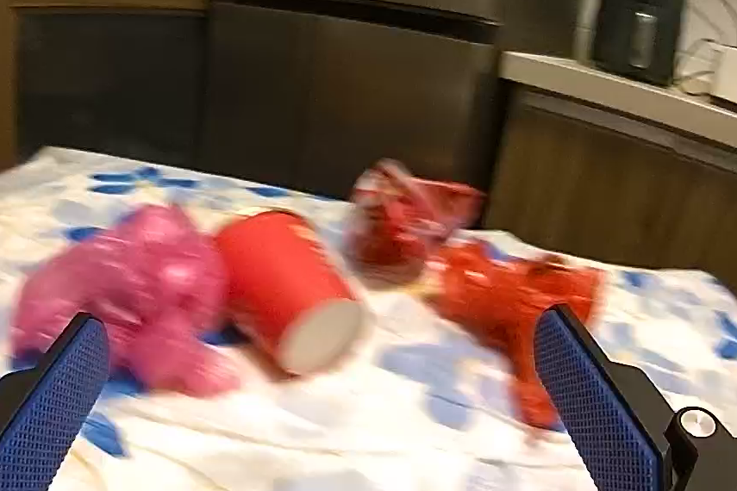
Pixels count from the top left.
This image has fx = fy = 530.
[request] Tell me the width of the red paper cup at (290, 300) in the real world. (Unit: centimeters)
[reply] 6 centimeters.
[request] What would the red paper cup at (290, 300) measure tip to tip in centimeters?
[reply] 10 centimeters.
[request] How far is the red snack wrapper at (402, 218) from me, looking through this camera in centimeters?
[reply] 34 centimeters.
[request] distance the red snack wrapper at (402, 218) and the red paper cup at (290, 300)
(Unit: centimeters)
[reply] 12 centimeters.
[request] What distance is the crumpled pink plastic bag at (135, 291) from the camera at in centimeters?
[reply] 22 centimeters.
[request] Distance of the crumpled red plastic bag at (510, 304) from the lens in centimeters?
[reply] 29 centimeters.
